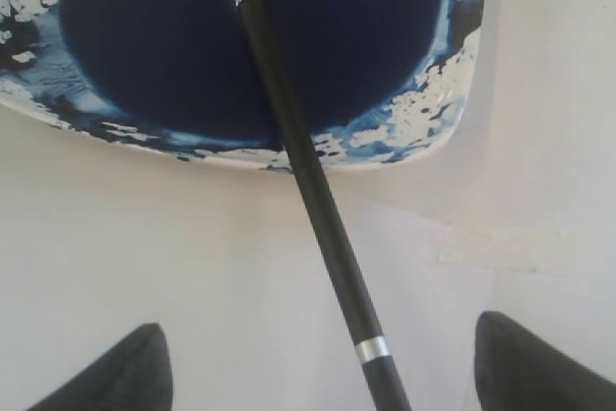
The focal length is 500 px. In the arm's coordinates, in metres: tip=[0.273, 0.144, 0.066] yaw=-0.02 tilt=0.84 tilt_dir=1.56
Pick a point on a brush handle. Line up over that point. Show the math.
Brush handle: pixel (384, 382)
Spot straight below the gripper: (312, 403)
Error right in the picture ≈ 0.019 m
Error up in the picture ≈ -0.001 m
Picture right, in the arm's axes = (cos(yaw), sin(yaw)) = (cos(-0.02), sin(-0.02)) = (1.000, -0.020)
Picture up, in the arm's axes = (-sin(yaw), cos(yaw)) = (0.020, 1.000)
Move = error right × picture right + error up × picture up = 0.019 × (1.000, -0.020) + (-0.001) × (0.020, 1.000) = (0.019, -0.001) m
New position = tip + move = (0.273, 0.144) + (0.019, -0.001) = (0.292, 0.143) m
Length of the move = √(0.019² + (-0.001)²) = 0.019 m
Lined up before moving (within 0.02 m)? 0.019 < 0.02, so yes
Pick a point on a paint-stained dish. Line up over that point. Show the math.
Paint-stained dish: pixel (156, 75)
Spot straight below the gripper: (312, 403)
Error right in the picture ≈ -0.076 m
Error up in the picture ≈ 0.148 m
Picture right, in the arm's axes = (cos(yaw), sin(yaw)) = (cos(-0.02), sin(-0.02)) = (1.000, -0.020)
Picture up, in the arm's axes = (-sin(yaw), cos(yaw)) = (0.020, 1.000)
Move = error right × picture right + error up × picture up = -0.076 × (1.000, -0.020) + 0.148 × (0.020, 1.000) = (-0.073, 0.150) m
New position = tip + move = (0.273, 0.144) + (-0.073, 0.150) = (0.200, 0.294) m
Length of the move = √((-0.073)² + 0.150²) = 0.167 m
Lined up before moving (within 0.02 m)? 0.167 ≥ 0.02, so no
